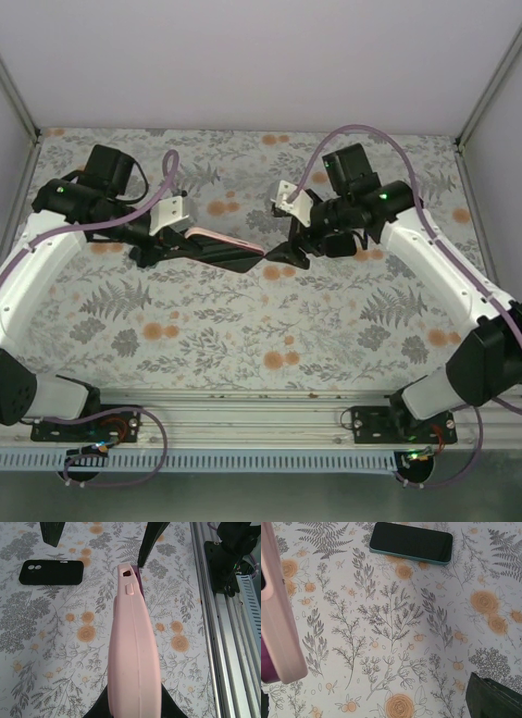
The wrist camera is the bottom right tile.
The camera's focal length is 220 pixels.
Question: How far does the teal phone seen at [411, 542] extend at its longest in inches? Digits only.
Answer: 5.8

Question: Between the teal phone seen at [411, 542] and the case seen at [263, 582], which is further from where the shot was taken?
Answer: teal phone

